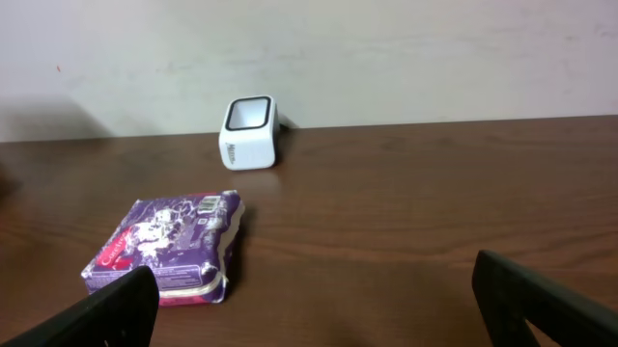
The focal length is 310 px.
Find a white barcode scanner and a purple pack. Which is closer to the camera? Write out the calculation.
White barcode scanner: pixel (249, 129), depth ≈ 49.5 cm
Purple pack: pixel (175, 232), depth ≈ 30.3 cm
Comparison: 30.3 < 49.5
Closer to the camera: purple pack
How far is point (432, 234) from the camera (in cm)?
33.6
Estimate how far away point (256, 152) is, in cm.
49.5
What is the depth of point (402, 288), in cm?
28.5
